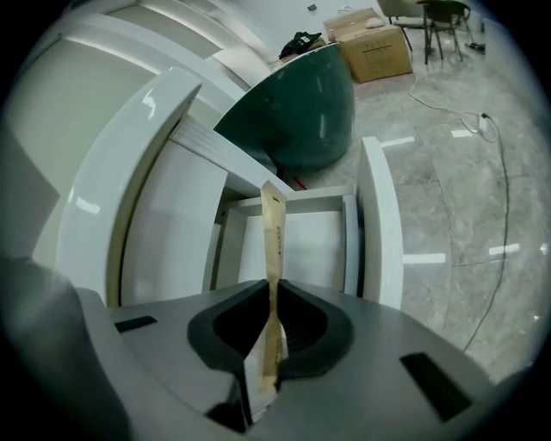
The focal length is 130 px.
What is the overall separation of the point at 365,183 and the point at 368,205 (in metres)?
0.023

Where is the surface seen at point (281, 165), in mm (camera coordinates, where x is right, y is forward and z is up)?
(32, 742, 306)

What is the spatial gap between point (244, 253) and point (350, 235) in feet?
0.728

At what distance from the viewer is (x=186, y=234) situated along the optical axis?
133 millimetres

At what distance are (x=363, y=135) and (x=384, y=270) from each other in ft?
3.313

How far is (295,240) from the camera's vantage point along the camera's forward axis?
228mm

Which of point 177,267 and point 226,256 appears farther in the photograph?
point 226,256

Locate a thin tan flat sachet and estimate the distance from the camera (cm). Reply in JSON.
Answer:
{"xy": [274, 245], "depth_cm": 11.1}

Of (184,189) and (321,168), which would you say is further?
(321,168)

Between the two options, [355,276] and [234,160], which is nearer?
[355,276]

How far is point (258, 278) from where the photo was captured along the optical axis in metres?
0.246

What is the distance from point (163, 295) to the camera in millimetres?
103

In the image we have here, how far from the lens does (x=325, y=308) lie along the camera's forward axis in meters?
0.061

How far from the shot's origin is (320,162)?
0.722 meters

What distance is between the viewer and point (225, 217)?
10.25 inches

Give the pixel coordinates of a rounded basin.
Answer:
(296, 112)

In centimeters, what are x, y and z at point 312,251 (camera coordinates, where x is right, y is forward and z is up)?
(6.0, 20.7, -5.5)

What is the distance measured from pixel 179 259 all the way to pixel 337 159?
89.2 cm

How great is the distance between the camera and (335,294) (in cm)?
7.5
